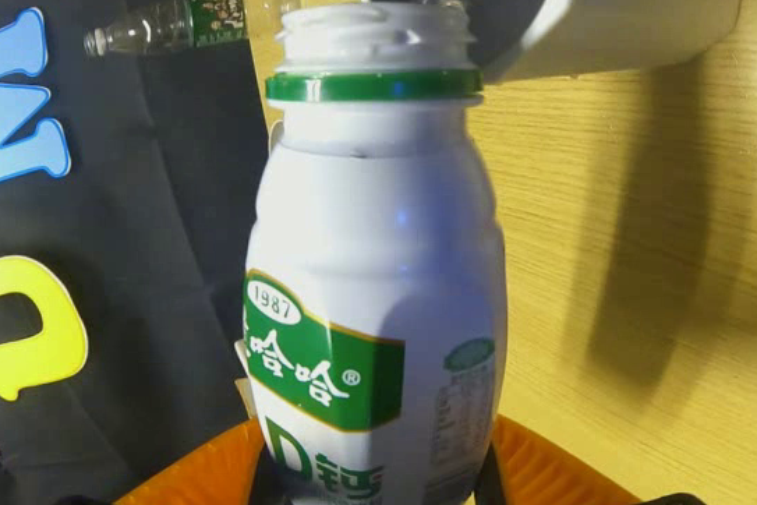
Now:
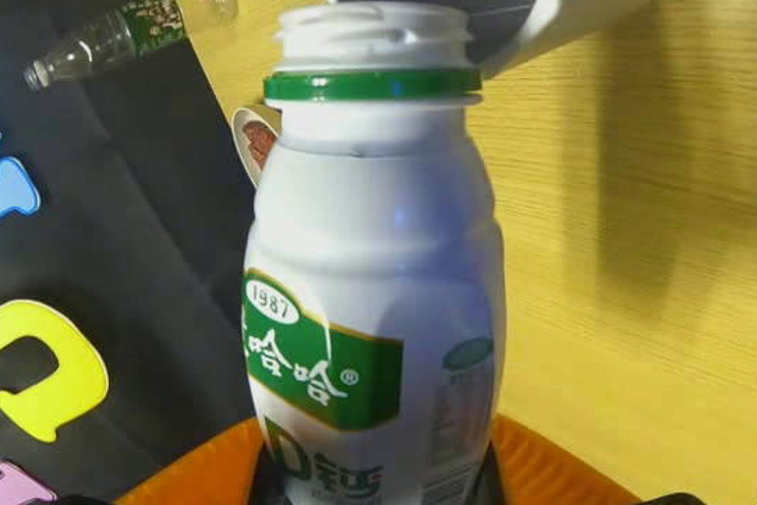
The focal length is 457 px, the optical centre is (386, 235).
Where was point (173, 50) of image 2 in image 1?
[230, 49]
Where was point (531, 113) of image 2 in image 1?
[557, 166]
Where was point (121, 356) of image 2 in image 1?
[106, 336]
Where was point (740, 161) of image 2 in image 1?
out of view
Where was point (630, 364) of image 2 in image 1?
[604, 444]
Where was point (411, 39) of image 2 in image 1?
moved
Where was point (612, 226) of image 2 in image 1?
[617, 295]
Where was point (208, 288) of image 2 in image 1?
[211, 290]
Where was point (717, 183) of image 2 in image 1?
[735, 262]
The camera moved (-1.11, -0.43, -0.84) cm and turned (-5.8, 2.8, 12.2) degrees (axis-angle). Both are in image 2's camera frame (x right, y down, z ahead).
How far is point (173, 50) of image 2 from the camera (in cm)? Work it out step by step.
In image 1: (230, 49)
Lens distortion: too large to triangulate
Depth ≈ 63.7 cm
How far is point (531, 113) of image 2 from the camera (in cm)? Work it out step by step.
In image 1: (557, 166)
Lens distortion: too large to triangulate
Depth ≈ 19.0 cm
